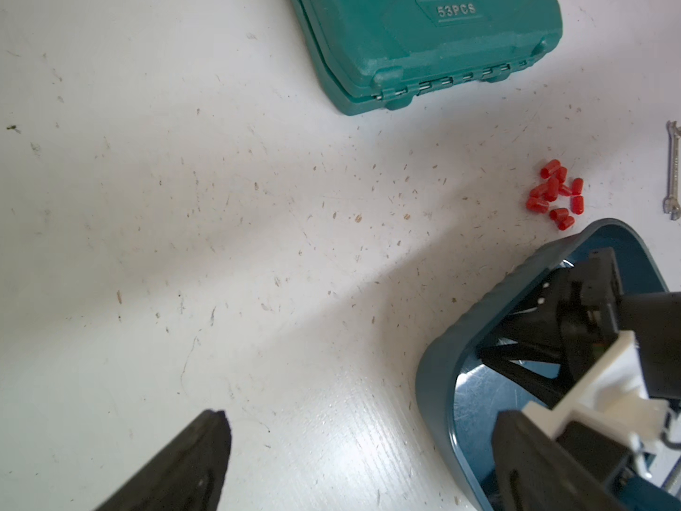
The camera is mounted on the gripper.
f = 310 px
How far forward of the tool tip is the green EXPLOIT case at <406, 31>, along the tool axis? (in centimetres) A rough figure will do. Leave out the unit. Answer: 21
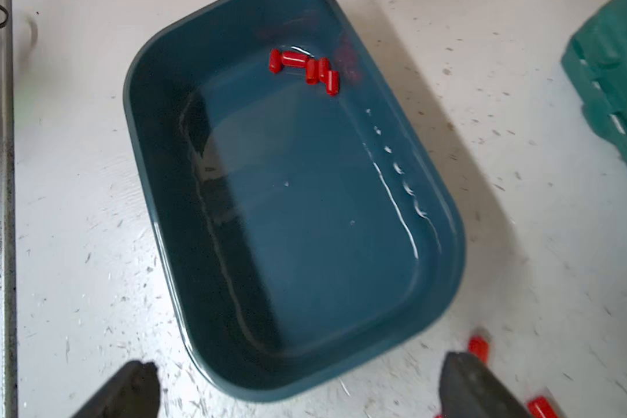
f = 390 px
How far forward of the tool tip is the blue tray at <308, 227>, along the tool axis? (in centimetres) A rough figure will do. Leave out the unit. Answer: 17
